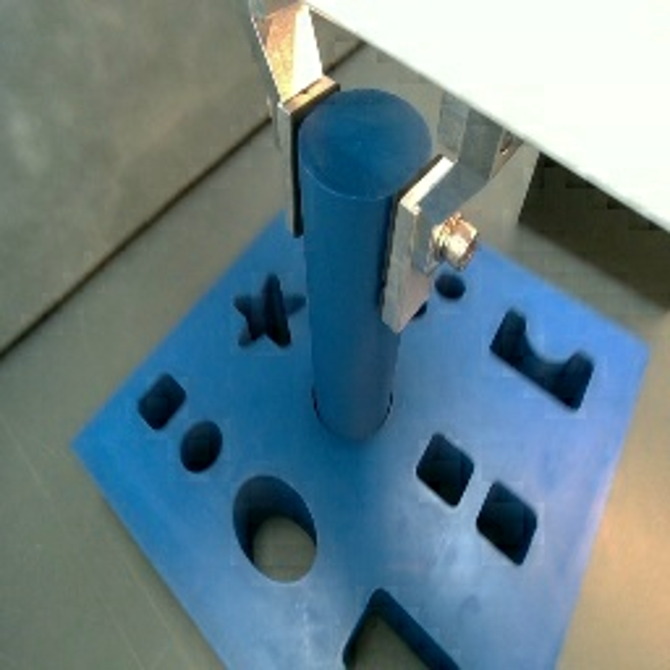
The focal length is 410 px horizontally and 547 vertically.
What's the distance to the surface at <119, 632> from the camera position?
a. 218 mm b. 357 mm
a. 218 mm
i need the depth for the surface at <598, 516>
a. 186 mm b. 111 mm c. 66 mm
a. 186 mm
Let me know the depth of the surface at <592, 239>.
a. 513 mm b. 305 mm c. 181 mm d. 107 mm
b. 305 mm
